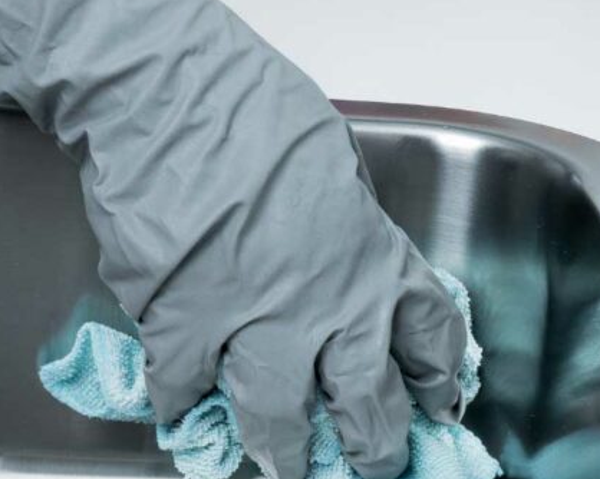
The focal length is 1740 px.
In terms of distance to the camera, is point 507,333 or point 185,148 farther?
point 507,333

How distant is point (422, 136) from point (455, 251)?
7 cm

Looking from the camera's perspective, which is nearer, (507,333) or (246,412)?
(246,412)

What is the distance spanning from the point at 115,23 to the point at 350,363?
0.60ft

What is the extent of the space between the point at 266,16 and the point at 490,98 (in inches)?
6.7

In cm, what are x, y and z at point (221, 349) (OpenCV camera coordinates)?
(-3, 5, 76)

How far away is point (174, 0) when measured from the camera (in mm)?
787

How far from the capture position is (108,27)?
777 mm

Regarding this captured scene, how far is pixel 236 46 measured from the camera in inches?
30.8

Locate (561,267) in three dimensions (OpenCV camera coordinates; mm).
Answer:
(135, 14, 891)

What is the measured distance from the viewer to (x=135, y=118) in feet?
2.53

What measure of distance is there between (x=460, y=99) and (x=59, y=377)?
0.95ft

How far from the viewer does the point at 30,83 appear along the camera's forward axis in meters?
0.79

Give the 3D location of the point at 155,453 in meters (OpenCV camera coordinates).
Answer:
(-0.08, 0.11, 0.93)

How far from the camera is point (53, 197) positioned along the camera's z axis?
0.93 metres

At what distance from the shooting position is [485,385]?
0.92 meters

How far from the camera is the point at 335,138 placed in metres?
0.78

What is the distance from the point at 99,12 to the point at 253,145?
9cm

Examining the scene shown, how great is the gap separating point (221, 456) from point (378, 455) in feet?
0.27

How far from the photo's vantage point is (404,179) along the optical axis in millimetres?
929

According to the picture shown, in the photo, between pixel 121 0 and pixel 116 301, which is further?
pixel 116 301
